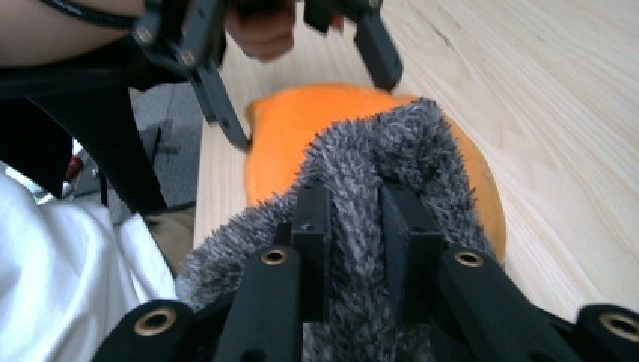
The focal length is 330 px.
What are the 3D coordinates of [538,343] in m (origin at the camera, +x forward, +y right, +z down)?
(0.046, 0.031, 0.023)

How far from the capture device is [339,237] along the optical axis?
0.09 metres

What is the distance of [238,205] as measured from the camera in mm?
248

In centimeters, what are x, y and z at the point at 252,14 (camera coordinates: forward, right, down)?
(19.1, -3.9, -9.9)

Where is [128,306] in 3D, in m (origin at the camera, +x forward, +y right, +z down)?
(0.270, -0.158, 0.104)

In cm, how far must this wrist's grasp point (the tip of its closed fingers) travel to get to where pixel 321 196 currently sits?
2.4

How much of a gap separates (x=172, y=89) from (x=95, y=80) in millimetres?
1483

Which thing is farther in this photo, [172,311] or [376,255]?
[376,255]

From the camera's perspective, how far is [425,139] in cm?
9.5

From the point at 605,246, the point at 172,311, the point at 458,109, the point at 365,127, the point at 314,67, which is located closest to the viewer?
the point at 172,311

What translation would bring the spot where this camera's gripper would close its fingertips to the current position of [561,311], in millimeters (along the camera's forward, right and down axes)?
(57, 118, 59)

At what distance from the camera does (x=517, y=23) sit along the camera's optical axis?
1.130 feet

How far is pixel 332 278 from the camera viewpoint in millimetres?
86

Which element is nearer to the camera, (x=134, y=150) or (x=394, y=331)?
(x=394, y=331)

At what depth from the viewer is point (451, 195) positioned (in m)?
0.10

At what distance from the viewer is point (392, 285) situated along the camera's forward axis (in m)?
0.08

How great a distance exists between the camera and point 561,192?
213 millimetres

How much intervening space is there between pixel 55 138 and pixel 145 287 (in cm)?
109.2

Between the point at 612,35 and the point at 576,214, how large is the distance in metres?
0.22

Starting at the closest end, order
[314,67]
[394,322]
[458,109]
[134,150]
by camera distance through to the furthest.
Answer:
[394,322], [458,109], [314,67], [134,150]

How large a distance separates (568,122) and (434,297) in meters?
0.26

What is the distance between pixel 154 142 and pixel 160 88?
0.46 meters

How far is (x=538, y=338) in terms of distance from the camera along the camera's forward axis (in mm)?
47

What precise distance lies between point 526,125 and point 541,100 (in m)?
0.04

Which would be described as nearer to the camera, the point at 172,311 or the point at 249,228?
the point at 172,311

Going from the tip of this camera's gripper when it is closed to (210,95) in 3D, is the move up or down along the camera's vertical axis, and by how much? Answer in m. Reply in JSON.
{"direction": "up", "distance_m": 0.049}

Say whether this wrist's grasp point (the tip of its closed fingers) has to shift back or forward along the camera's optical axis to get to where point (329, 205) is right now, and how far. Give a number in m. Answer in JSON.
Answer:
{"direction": "back", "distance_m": 0.023}
